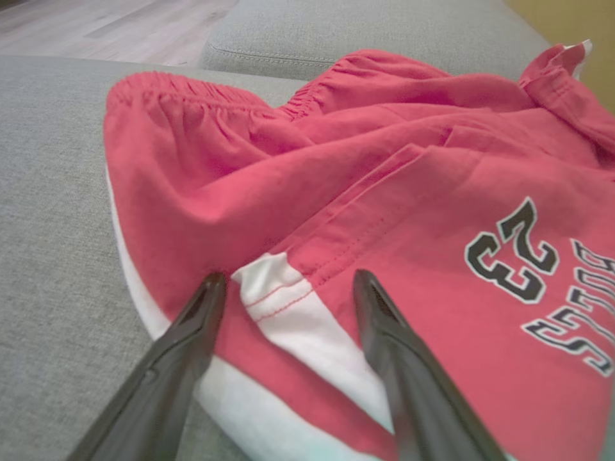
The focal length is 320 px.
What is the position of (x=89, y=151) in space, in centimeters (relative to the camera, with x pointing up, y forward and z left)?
(4.2, 16.1, 11.5)

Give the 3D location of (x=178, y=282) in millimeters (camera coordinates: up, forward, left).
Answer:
(-18, 103, 44)

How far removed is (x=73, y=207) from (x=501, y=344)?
0.17 m

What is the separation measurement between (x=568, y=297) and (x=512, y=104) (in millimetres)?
141

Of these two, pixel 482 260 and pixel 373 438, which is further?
pixel 482 260

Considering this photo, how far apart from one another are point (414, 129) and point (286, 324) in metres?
0.10

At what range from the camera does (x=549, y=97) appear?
0.21 m

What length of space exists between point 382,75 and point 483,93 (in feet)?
0.21

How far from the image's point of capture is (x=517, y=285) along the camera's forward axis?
12.0cm

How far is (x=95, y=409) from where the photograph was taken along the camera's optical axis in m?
0.08

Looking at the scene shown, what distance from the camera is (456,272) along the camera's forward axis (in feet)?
0.40

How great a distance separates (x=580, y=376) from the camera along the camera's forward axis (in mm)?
96

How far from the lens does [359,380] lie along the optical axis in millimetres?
86

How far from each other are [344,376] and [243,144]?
9.3 centimetres

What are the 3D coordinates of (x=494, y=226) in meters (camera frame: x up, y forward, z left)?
(0.001, 0.131, -0.074)

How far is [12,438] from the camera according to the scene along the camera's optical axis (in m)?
0.07

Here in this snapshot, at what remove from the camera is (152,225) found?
9.9 cm

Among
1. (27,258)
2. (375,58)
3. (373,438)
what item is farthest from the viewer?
(375,58)

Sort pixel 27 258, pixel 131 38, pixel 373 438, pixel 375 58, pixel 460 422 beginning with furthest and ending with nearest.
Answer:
pixel 131 38 → pixel 375 58 → pixel 27 258 → pixel 373 438 → pixel 460 422

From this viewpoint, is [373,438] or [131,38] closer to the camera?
[373,438]

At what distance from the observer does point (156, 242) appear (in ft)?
0.33

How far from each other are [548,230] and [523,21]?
0.64m

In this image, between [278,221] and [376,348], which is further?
[278,221]
